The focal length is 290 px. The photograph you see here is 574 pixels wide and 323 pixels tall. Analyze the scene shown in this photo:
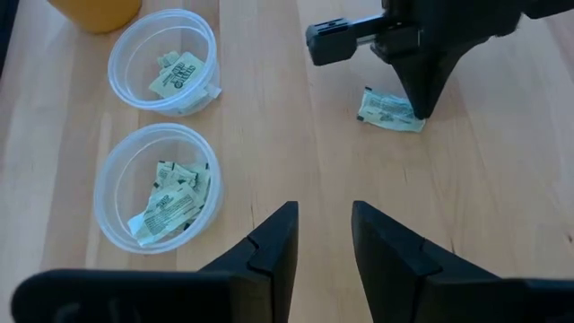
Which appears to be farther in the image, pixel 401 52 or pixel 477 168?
pixel 477 168

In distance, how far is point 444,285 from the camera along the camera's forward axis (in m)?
0.050

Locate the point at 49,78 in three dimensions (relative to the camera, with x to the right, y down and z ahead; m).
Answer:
(-0.292, -0.105, 0.350)

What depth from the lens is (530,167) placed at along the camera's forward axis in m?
0.244

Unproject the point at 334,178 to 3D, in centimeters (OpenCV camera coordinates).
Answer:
(4.1, 1.3, 26.5)

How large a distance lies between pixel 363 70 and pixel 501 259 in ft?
0.673

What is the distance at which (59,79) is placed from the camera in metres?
0.348

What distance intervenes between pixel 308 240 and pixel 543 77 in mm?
262

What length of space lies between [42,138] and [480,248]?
1.488 ft

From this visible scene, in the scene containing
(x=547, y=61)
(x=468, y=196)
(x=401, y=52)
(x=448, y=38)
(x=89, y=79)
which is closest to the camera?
(x=448, y=38)

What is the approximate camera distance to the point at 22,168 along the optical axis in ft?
1.040

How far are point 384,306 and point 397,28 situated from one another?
205 mm

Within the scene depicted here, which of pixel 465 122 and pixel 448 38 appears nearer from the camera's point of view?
pixel 448 38

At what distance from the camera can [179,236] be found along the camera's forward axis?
0.707 feet

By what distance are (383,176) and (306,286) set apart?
11.7cm

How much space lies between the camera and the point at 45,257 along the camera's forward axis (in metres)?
0.282

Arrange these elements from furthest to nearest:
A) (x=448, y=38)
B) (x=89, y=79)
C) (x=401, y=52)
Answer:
(x=89, y=79)
(x=401, y=52)
(x=448, y=38)

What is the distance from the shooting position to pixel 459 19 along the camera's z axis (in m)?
0.177

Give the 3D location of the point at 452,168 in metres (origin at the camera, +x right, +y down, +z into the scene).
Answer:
(0.143, 0.003, 0.253)

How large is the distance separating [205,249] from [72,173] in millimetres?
176

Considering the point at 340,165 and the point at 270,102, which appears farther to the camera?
the point at 270,102

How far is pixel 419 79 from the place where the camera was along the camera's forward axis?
0.771 ft

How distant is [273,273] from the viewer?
0.061 meters
